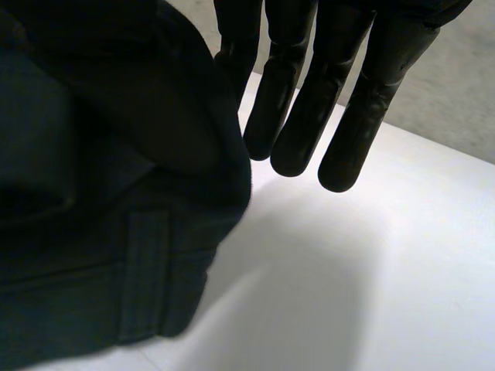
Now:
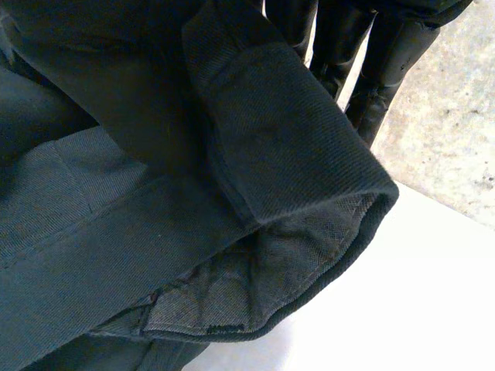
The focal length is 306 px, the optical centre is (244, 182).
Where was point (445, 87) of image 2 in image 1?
out of view
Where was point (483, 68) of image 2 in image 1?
out of view
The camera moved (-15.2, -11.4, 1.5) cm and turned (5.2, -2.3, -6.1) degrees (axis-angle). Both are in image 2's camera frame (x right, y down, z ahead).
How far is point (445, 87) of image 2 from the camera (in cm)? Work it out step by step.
In image 1: out of view, so can't triangulate
Estimated depth ≈ 52.8 cm
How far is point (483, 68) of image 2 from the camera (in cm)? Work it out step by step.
In image 1: out of view, so can't triangulate
Estimated depth ≈ 49.2 cm
